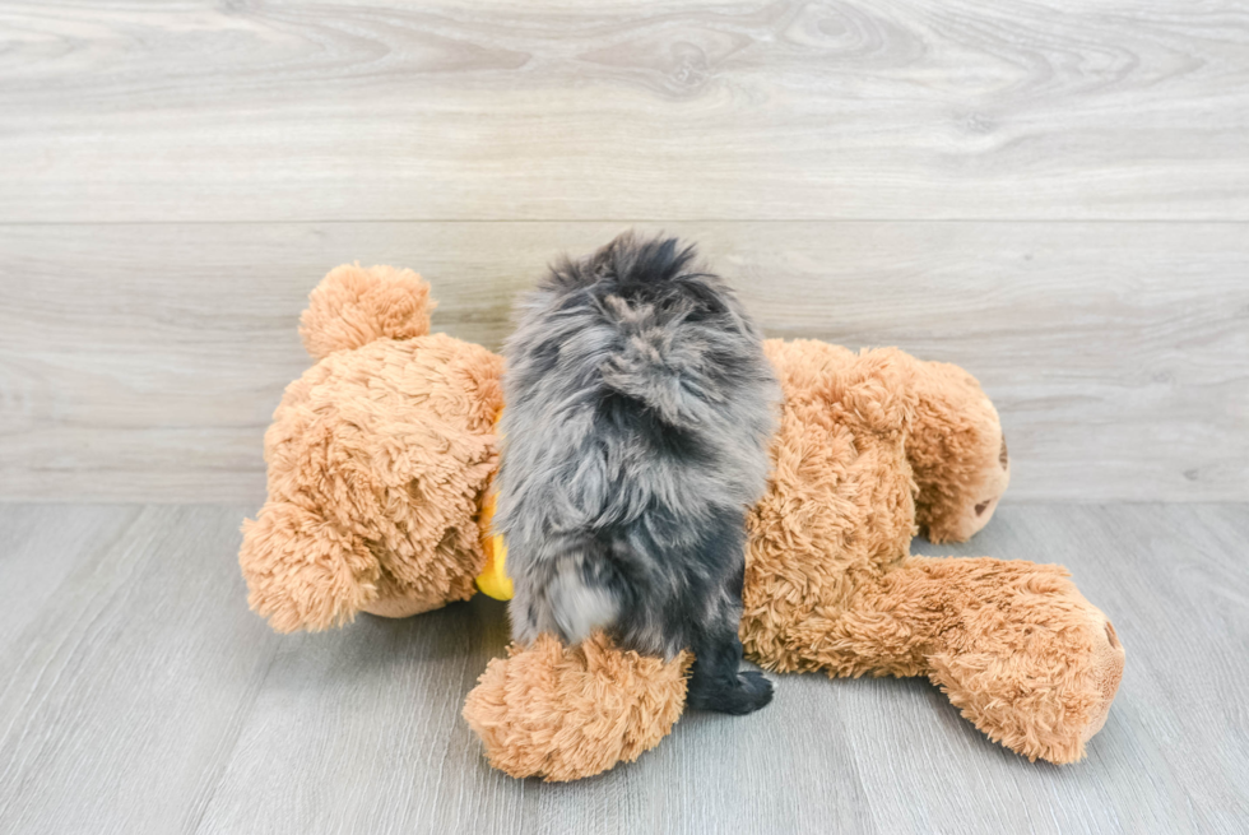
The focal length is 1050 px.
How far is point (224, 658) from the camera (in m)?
0.680
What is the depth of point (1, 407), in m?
0.814
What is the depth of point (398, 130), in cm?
71.9
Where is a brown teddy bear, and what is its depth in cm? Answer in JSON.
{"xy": [807, 539], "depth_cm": 62.1}
